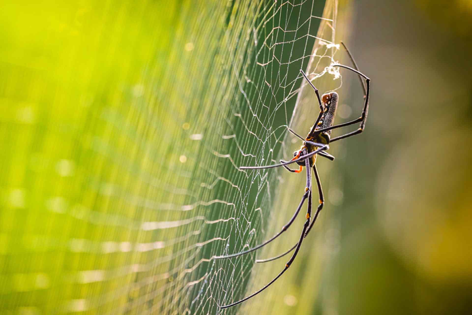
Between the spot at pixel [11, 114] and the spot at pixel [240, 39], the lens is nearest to the spot at pixel [11, 114].
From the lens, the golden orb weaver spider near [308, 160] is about 24 centimeters away.
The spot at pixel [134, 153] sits 21 centimeters from the camera.
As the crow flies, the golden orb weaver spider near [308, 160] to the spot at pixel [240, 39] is 6 centimeters.
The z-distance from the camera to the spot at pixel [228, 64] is 24 centimeters.
